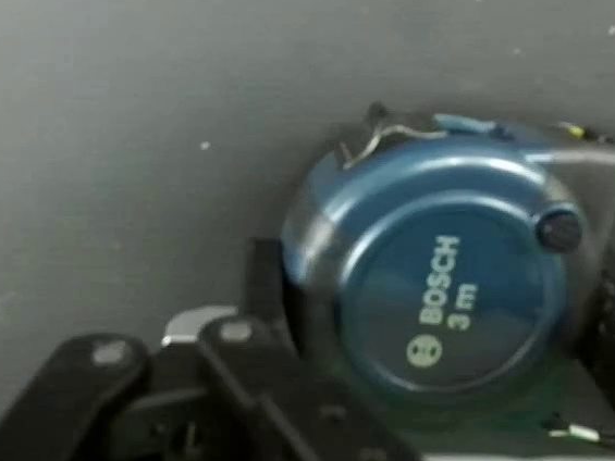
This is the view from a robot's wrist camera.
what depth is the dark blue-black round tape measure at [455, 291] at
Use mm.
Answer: 151
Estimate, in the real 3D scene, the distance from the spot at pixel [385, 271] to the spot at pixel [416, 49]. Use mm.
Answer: 51
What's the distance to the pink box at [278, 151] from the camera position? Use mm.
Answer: No pink box in view
